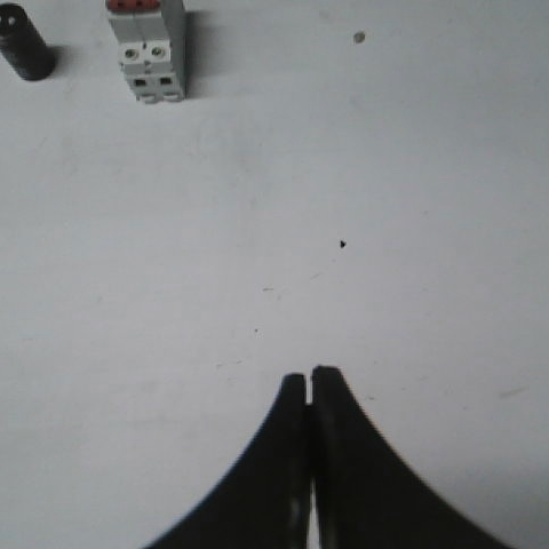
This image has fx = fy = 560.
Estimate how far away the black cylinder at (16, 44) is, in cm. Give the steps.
Physical size ~ 2.8 cm
Edges: (4, 55), (35, 30)
Size in pixels = sqrt((35 - 4)**2 + (55 - 30)**2) = 40 px
Distance = focal length * physical size / size in pixels = 560 * 2.8 / 40 = 39.2 cm
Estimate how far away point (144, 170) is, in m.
0.397
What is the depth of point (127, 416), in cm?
33.8
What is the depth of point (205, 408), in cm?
33.9
